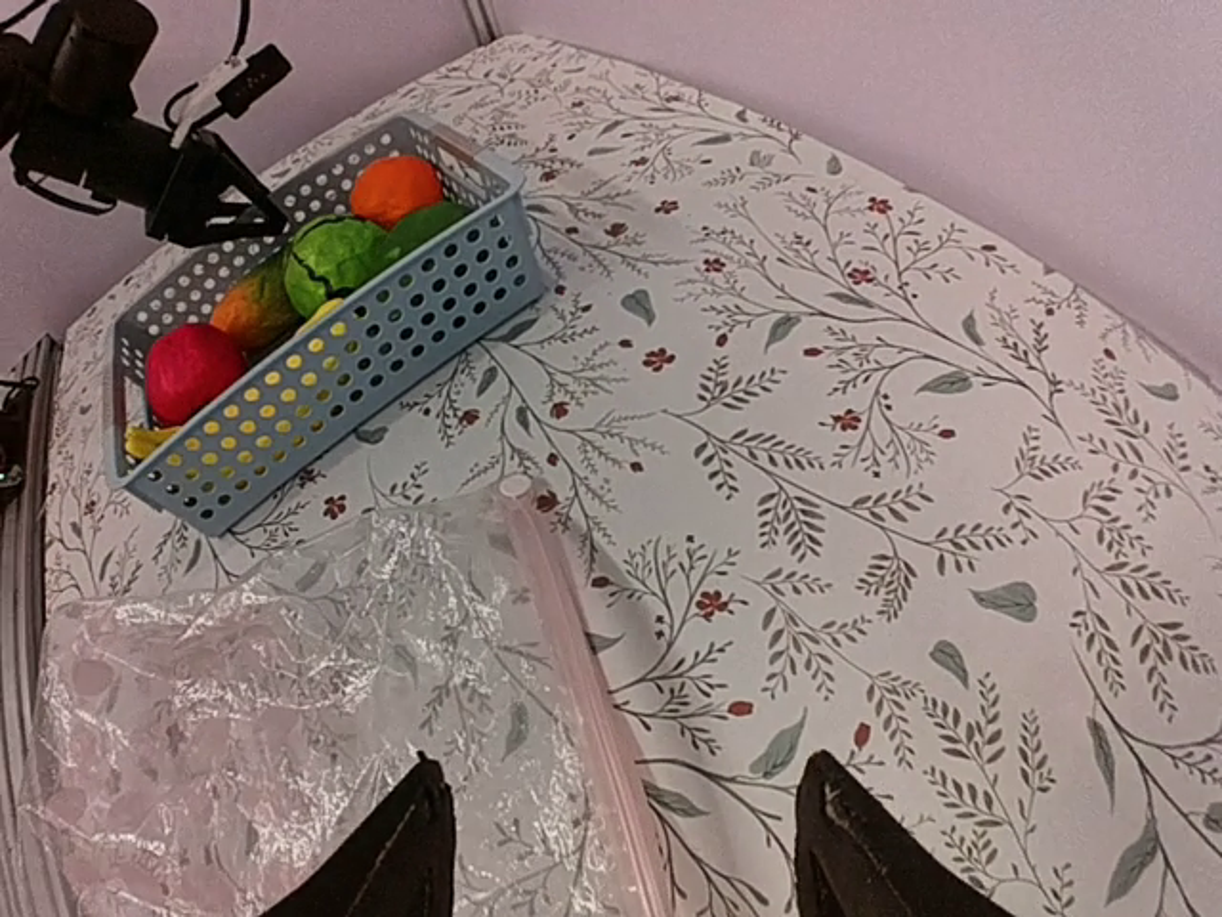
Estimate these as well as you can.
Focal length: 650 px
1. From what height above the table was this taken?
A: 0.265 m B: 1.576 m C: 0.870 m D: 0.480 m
A: 0.265 m
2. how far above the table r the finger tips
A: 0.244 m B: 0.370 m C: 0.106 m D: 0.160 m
D: 0.160 m
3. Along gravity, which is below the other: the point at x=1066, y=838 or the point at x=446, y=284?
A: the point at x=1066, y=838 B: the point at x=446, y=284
A: the point at x=1066, y=838
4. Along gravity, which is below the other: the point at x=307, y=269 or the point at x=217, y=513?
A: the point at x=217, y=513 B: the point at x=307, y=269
A: the point at x=217, y=513
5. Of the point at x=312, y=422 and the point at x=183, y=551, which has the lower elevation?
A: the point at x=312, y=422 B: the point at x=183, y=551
B: the point at x=183, y=551
